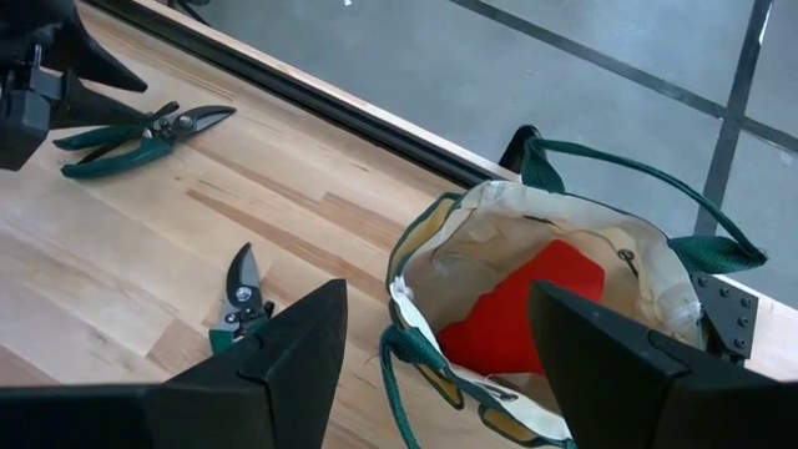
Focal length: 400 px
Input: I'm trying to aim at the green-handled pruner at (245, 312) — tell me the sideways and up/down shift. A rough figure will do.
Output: 15 centimetres left, 13 centimetres down
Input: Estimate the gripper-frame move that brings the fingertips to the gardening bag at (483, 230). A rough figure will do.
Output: 5 centimetres right, 6 centimetres down, 19 centimetres forward
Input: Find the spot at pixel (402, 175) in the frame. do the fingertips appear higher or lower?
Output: lower
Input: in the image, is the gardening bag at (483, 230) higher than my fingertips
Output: yes
